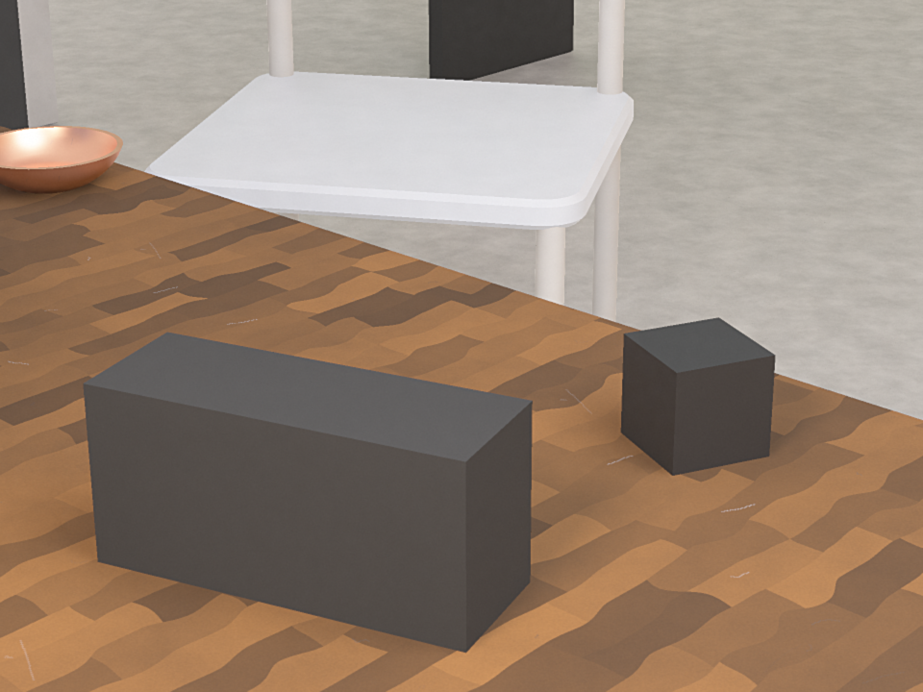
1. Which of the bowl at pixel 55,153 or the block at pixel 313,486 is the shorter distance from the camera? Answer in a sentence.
The block sits closer.
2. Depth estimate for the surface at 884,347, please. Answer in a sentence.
The camera is 272.0 cm from the surface at 884,347.
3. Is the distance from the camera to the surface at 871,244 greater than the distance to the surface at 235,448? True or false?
True.
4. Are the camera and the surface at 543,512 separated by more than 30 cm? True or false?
True.
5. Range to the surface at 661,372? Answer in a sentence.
I'd say 70.4 cm.
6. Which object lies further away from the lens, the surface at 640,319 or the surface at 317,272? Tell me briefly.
The surface at 640,319, by depth.
